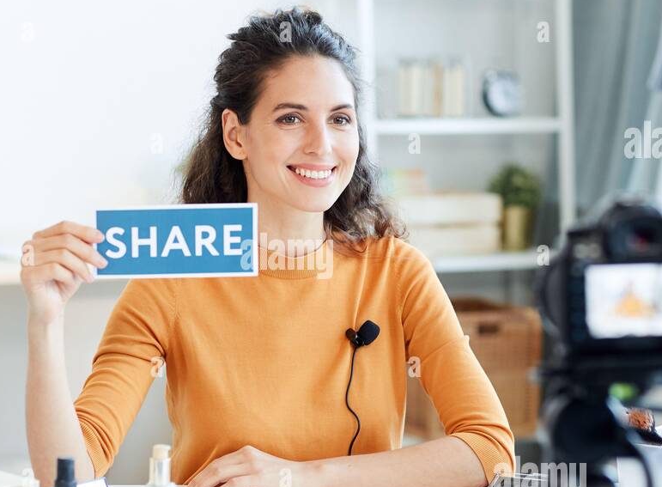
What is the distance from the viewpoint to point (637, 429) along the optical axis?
185 cm

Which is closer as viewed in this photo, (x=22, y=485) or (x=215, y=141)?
(x=22, y=485)

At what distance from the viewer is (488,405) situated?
203 cm

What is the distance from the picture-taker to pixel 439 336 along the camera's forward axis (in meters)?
2.12

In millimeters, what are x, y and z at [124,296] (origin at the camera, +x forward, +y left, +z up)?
(2107, 337, -87)

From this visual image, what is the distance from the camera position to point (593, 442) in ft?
3.41

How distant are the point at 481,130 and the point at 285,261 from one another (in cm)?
220

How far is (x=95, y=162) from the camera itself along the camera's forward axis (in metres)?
4.16

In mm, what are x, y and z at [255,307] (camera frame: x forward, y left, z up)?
(2131, 124, -106)

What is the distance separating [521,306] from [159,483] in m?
3.27

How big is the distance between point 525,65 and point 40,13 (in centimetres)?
170

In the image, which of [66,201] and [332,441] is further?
[66,201]

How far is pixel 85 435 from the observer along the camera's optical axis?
6.34 ft

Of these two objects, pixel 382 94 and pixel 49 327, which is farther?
pixel 382 94

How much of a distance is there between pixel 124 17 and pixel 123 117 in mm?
316

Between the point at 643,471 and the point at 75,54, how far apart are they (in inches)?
132

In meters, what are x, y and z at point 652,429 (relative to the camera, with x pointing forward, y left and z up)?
(1.90, -0.47, -0.27)

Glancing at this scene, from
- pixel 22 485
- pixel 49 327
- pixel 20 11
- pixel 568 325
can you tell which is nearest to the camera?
pixel 568 325

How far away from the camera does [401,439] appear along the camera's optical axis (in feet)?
7.08

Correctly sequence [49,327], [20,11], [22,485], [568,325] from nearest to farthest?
[568,325], [22,485], [49,327], [20,11]

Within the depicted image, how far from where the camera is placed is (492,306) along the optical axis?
437 centimetres

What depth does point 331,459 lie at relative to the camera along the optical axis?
6.22 feet

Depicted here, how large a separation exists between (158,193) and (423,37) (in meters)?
1.11
